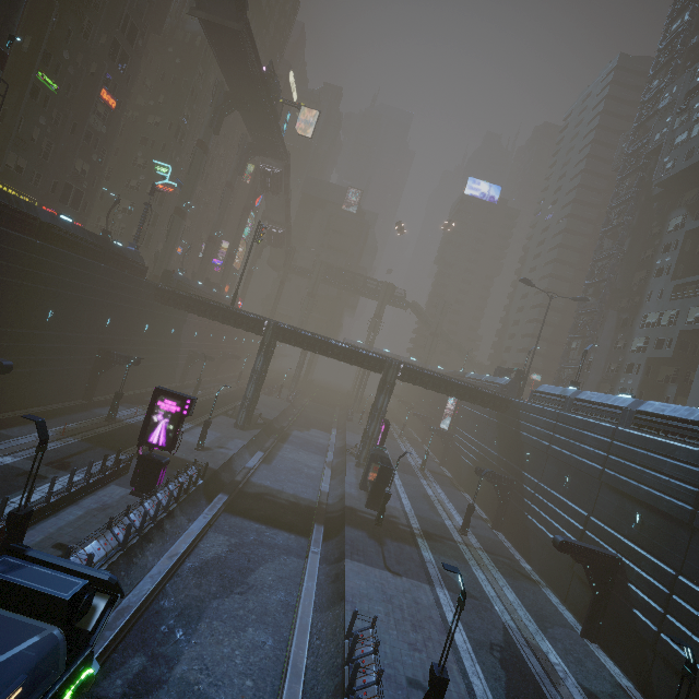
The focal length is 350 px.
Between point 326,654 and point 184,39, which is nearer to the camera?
point 326,654

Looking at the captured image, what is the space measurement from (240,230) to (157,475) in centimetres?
5447

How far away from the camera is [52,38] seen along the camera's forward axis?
28844mm

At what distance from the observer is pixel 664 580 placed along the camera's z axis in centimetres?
1697

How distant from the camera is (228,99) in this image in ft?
146

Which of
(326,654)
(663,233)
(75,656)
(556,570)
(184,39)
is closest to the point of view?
(75,656)

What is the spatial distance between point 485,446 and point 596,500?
1708cm

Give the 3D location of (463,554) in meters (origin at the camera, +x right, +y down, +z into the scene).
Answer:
(8.16, 14.64, 24.98)

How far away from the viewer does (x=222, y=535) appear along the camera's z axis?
2016 centimetres

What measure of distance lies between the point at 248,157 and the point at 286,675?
206 ft

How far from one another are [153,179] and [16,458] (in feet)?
131

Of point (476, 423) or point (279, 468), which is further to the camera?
point (476, 423)

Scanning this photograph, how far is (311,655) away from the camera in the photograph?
14.2 m

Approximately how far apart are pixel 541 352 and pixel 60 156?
7460 centimetres

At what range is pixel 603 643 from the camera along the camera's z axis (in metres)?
19.2

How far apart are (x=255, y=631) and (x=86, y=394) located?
2661 cm

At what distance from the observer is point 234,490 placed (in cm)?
2447

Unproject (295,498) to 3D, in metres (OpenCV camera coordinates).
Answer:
(-4.29, 11.83, 27.73)

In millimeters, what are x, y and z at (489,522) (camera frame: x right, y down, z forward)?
(13314, 16423, 33156)

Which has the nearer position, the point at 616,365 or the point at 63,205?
the point at 63,205

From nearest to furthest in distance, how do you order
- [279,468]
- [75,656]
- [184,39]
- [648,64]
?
1. [75,656]
2. [279,468]
3. [184,39]
4. [648,64]

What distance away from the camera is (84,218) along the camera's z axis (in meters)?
39.1

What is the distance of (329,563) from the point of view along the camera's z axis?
2038 cm
